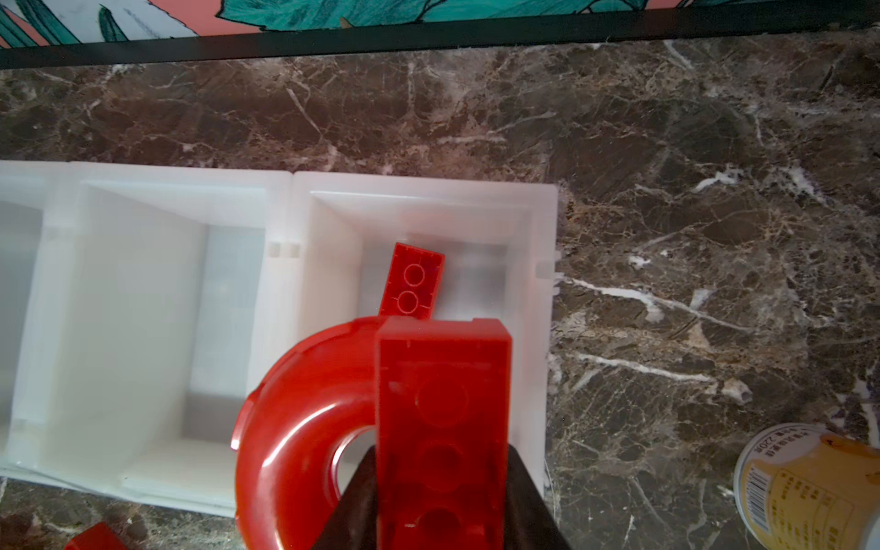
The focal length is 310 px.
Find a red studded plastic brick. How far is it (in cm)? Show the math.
Location: (417, 266)
Edge pixels: (387, 278), (437, 290)
Apparent span = sqrt((437 - 387)^2 + (290 - 278)^2) = 51 px
Physical span ≈ 3.1 cm
Depth = focal length * physical span / apparent span = 310 * 3.1 / 51 = 18.8 cm
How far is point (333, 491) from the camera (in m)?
0.090
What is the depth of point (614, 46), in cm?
21.3
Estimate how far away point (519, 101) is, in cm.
21.6
